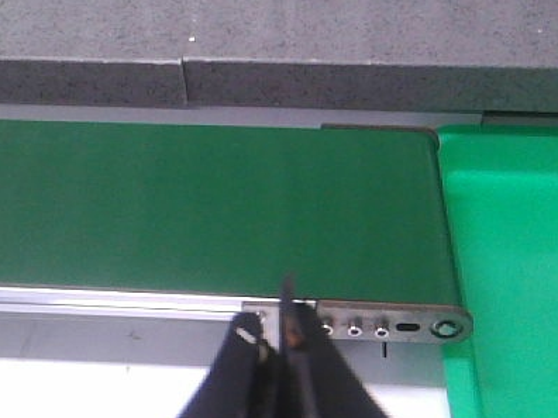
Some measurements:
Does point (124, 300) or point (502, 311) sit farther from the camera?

point (502, 311)

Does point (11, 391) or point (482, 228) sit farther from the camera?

point (482, 228)

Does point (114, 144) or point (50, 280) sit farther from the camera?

point (114, 144)

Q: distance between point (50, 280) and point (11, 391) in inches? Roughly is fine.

3

